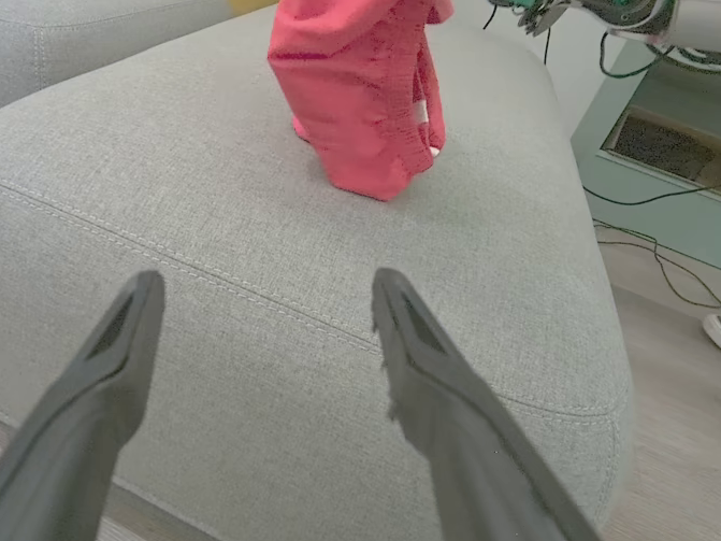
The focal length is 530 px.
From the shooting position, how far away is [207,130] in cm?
40.6

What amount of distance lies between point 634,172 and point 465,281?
119.7 cm

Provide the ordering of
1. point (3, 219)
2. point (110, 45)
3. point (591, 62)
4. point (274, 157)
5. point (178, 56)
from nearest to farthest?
point (3, 219)
point (274, 157)
point (178, 56)
point (110, 45)
point (591, 62)

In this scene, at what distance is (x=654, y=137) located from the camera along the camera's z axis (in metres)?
1.37

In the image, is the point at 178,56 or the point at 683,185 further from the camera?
the point at 683,185

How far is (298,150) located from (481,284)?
0.18 meters

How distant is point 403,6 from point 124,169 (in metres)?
0.22

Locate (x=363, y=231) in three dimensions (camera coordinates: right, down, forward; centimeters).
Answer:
(0.2, -2.8, 37.2)

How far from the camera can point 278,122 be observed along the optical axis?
0.45m

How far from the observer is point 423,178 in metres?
0.46

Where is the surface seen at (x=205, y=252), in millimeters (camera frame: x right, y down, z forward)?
(-99, -12, 329)

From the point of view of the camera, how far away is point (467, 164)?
0.51 m

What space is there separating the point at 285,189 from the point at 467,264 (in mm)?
139

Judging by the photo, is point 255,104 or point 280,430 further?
point 255,104

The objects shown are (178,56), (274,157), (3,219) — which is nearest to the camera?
(3,219)

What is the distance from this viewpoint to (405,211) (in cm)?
40.6

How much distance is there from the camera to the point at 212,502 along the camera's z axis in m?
0.39

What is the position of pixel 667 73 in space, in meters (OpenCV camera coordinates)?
(0.721, -0.466, 1.299)

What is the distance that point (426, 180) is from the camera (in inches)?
17.90

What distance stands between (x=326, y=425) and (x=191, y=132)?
0.24 metres

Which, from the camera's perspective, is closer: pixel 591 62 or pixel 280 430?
pixel 280 430

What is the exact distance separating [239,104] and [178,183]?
134mm

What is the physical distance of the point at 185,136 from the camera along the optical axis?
1.291 ft
